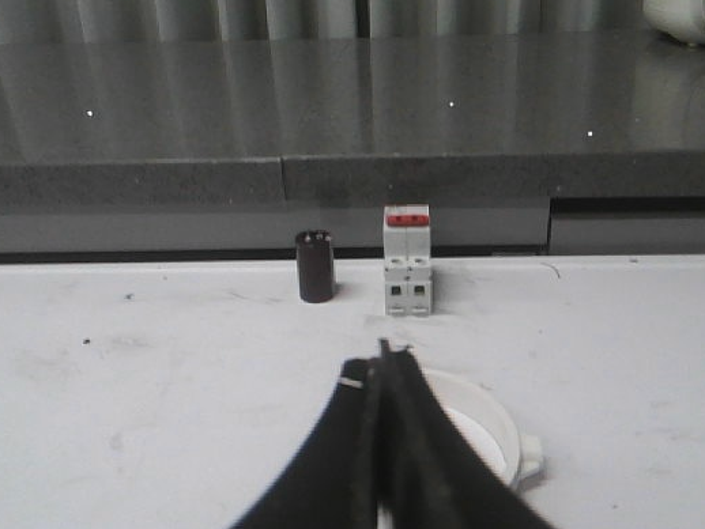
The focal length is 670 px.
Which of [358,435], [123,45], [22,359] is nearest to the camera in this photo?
[358,435]

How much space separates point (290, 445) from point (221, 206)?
0.26 meters

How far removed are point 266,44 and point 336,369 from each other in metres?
0.78

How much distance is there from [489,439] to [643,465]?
82 millimetres

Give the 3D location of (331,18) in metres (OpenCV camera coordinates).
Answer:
(-0.036, -0.415, 1.111)

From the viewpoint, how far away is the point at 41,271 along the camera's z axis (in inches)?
24.05

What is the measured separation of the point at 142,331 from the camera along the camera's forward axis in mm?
516

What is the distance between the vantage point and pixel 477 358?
18.21 inches

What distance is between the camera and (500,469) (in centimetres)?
37.2

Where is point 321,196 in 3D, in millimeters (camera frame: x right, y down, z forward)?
(-26, -59, 575)

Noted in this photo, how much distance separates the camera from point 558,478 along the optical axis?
365 mm

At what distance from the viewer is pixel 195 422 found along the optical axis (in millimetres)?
420

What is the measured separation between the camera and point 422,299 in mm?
504

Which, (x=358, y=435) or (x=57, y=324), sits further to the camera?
(x=57, y=324)

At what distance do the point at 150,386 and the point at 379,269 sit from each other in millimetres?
214

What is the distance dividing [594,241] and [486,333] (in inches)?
6.65

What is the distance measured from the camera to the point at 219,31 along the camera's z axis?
1165mm

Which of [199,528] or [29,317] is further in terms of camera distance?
[29,317]

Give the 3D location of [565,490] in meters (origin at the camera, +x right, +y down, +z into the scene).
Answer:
(0.111, 0.117, 0.357)

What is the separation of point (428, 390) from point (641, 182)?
50.6 cm

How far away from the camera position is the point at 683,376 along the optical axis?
433 mm

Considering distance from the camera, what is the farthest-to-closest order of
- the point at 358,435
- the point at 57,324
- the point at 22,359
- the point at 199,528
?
the point at 57,324
the point at 22,359
the point at 199,528
the point at 358,435
